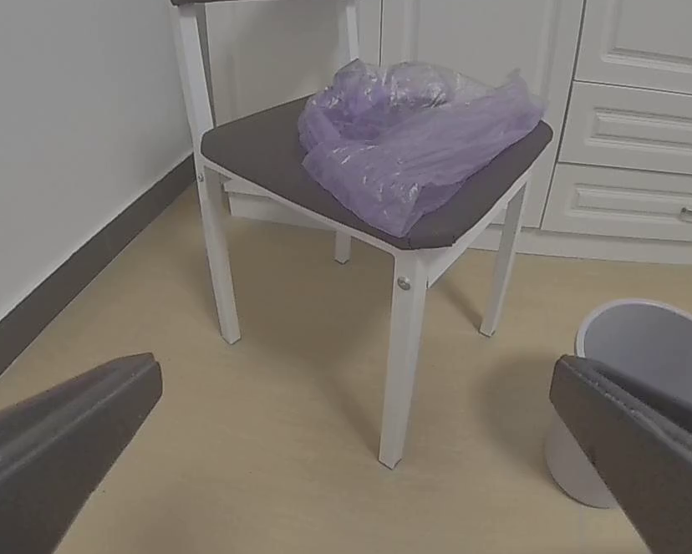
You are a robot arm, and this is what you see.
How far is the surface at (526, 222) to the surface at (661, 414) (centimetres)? Approximately 99.0cm.
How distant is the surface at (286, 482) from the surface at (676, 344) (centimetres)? That's roughly 59.3cm.
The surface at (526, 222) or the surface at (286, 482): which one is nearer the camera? The surface at (286, 482) is nearer.
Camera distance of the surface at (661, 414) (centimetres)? About 7.2cm from the camera.
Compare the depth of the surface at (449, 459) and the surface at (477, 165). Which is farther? My answer is the surface at (449, 459).
